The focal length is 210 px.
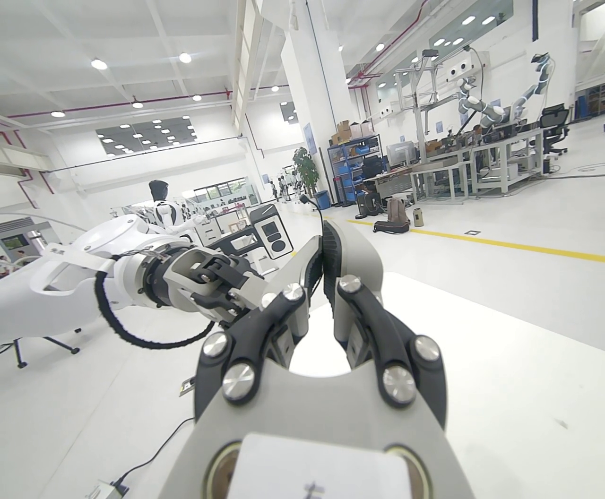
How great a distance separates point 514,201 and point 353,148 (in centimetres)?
301.7

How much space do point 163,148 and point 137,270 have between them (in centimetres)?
802.9

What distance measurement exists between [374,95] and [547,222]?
595.5 cm

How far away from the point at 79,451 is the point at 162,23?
21.789ft

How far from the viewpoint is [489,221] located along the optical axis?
8.274 ft

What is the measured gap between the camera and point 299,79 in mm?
4516

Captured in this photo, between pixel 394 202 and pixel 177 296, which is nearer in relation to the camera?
pixel 177 296

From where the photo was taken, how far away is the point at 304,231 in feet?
13.69

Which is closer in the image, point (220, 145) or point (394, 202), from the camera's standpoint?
point (394, 202)

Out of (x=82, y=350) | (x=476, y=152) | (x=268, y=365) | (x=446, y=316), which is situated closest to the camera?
(x=268, y=365)

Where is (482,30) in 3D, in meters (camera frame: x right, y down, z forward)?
(3.901, -4.903, 5.052)

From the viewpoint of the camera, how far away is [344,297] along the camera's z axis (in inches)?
3.30

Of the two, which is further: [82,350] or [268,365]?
[82,350]

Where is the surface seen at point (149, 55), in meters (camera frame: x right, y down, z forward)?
(-3.940, -4.110, 4.839)

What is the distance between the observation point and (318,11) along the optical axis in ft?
13.98

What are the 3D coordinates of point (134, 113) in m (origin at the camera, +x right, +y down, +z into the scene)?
(-5.286, -3.413, 5.990)

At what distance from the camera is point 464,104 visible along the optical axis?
2.94 meters

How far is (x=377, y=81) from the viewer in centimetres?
633.0

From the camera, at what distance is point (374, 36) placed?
5560 millimetres

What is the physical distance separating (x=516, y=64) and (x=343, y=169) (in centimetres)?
421.5

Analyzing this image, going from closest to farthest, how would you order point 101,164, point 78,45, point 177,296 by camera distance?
point 177,296
point 78,45
point 101,164

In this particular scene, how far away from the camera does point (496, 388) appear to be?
35.7 cm

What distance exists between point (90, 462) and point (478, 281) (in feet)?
8.74
